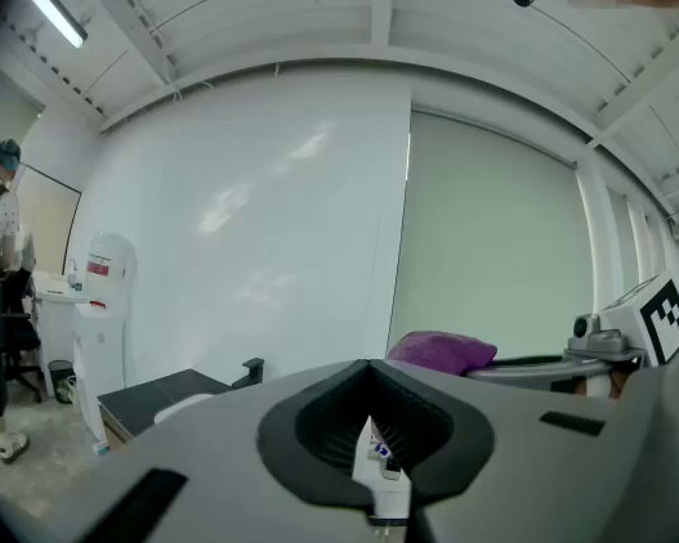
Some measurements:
true distance the spot at pixel column 486, row 363 to the cloth located at column 442, row 351 = 43 millimetres
the faucet located at column 251, row 372 depth value = 716 millimetres
depth reading for the cloth located at column 442, row 351 = 129 millimetres
